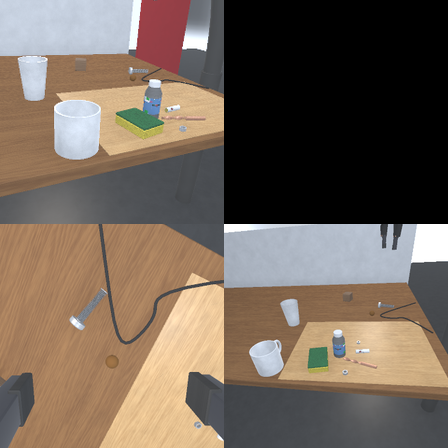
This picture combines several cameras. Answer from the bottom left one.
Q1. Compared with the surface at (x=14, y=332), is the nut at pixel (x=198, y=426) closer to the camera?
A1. No

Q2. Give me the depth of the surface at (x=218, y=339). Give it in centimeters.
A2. Approx. 43.0cm

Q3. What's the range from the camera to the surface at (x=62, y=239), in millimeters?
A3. Approx. 348mm

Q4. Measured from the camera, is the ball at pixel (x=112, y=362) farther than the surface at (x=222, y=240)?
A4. No

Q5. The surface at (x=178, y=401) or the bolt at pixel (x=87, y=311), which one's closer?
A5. The bolt at pixel (x=87, y=311)

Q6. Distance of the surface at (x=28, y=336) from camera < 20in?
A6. Yes

